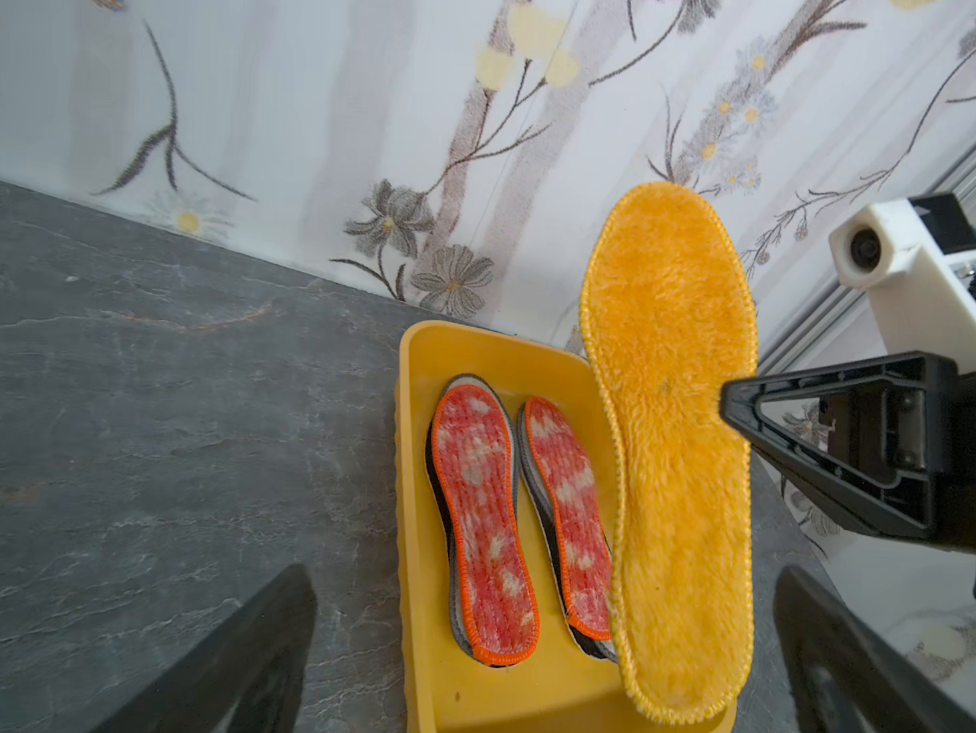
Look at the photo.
Input: Were the two exactly the same model, which would appear bigger in this gripper's view, the yellow insole at [668, 311] or the red insole at [473, 452]?
[1] the red insole [2] the yellow insole
Output: [2] the yellow insole
Input: Explaining to a person looking back at the camera: is the red insole at [473, 452] on their right or left relative to the yellow insole at [668, 311]?
[1] left [2] right
Output: [2] right
Input: After rotating the photo 90 degrees counterclockwise, is the yellow insole at [668, 311] lower or higher than the red insole at [473, 452]?
[1] higher [2] lower
Output: [1] higher
Input: Would the red insole at [473, 452] need a longer hook than the yellow insole at [668, 311] to pull it in to the camera?
[1] yes [2] no
Output: [1] yes
